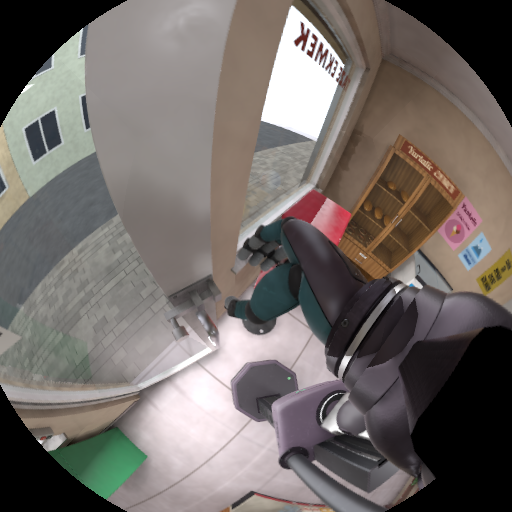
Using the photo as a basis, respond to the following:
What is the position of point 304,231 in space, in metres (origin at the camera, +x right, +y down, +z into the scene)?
(0.033, -0.017, 0.113)

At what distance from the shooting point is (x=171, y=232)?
145mm

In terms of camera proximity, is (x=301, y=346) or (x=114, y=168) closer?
(x=114, y=168)

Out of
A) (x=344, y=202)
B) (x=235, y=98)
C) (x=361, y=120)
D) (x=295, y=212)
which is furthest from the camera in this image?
(x=344, y=202)

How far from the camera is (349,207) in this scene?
195.1 cm

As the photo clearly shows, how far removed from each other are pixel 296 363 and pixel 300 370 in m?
0.085

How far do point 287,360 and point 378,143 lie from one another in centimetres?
241.0

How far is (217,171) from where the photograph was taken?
378mm

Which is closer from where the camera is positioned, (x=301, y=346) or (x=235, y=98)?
(x=235, y=98)

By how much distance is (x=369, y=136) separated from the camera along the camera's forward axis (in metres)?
1.250

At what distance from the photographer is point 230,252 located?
774mm

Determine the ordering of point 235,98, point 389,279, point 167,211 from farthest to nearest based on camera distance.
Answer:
point 235,98
point 167,211
point 389,279

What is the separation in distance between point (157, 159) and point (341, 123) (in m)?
1.631

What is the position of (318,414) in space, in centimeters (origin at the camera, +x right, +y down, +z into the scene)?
(17.7, 45.0, 31.9)

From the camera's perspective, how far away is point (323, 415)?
318 mm

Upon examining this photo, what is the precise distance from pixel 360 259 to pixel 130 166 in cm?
220.4

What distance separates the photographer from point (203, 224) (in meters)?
0.166

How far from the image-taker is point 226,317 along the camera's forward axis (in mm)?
1545

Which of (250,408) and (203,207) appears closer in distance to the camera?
(203,207)

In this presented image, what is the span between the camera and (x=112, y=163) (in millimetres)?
67

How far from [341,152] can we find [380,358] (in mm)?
2087

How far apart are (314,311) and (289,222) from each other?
0.075 m

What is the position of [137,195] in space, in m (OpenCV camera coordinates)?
(-0.083, -0.043, 0.096)
